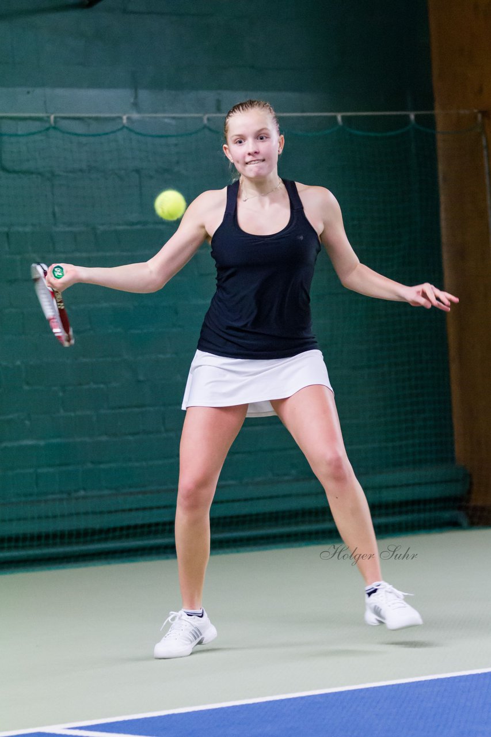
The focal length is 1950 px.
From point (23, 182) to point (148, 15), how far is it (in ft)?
4.25

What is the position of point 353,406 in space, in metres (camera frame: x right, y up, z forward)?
(0.62, -0.22, 11.16)

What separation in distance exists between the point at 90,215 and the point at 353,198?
64.4 inches

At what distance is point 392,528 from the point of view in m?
10.9

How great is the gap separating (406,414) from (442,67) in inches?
82.4

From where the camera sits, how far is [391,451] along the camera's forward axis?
11.2 metres

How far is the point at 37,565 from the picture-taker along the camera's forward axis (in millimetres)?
9953

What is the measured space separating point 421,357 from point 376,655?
19.8ft

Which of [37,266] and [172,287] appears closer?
[37,266]

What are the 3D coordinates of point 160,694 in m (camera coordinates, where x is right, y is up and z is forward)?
(-0.21, -0.82, 4.91)

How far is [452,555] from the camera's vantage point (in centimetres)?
930

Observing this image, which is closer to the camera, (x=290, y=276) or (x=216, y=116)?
(x=290, y=276)

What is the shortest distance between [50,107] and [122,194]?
60 cm

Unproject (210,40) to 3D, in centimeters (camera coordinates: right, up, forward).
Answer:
(-20, 186, 1106)

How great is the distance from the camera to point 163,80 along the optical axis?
35.7ft

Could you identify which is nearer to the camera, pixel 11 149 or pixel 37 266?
pixel 37 266

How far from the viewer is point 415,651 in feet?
18.0

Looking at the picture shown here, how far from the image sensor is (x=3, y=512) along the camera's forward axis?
32.3ft

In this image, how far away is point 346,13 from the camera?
11469 mm

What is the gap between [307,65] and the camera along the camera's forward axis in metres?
11.3

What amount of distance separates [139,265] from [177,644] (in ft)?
3.75
